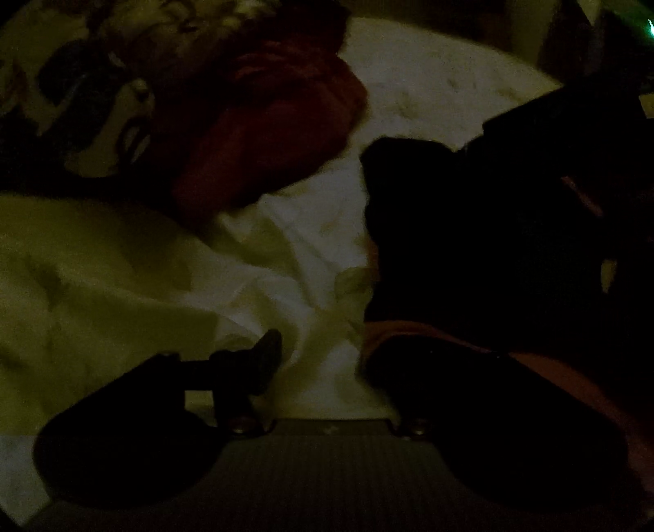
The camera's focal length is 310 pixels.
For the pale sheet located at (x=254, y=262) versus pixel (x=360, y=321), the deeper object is the pale sheet located at (x=254, y=262).
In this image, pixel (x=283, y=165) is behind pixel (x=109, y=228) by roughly 10.6 cm.
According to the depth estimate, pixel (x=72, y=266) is 10.8 cm from the camera.
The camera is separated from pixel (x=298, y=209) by 24.2 cm.
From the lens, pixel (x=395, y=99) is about 39.2 cm away.
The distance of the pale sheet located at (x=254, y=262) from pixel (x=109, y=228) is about 11.2 cm.
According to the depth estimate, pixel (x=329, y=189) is 25.9 cm from the camera.
